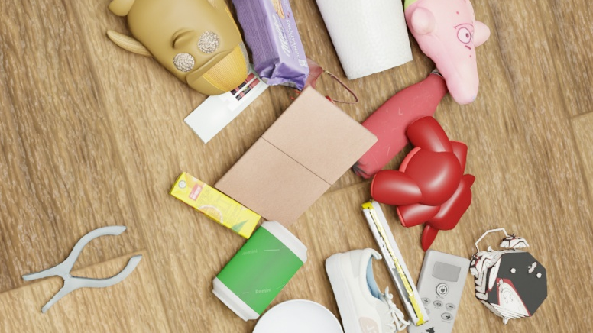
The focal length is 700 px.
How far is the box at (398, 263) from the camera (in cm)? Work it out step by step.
Edge pixels: (368, 201), (422, 324)
True size across the line of sight ≈ 21.1 cm
Size in the image = sqrt((422 - 368)^2 + (324 - 201)^2) = 134 px
Depth = focal length * true size / size in the image = 700 * 21.1 / 134 = 110.2 cm
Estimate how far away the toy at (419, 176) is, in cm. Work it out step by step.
Edge pixels: (397, 216), (467, 146)
True size across the line of sight ≈ 15.3 cm
Size in the image = sqrt((467 - 397)^2 + (216 - 146)^2) = 99 px
Depth = focal length * true size / size in the image = 700 * 15.3 / 99 = 108.2 cm
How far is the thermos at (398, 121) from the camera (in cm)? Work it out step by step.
Edge pixels: (352, 168), (444, 79)
True size across the line of sight ≈ 20.4 cm
Size in the image = sqrt((444 - 352)^2 + (168 - 79)^2) = 128 px
Depth = focal length * true size / size in the image = 700 * 20.4 / 128 = 111.6 cm
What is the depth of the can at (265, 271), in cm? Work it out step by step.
Edge pixels: (292, 233), (228, 307)
True size across the line of sight ≈ 14.7 cm
Size in the image = sqrt((292 - 228)^2 + (307 - 233)^2) = 98 px
Depth = focal length * true size / size in the image = 700 * 14.7 / 98 = 105.0 cm
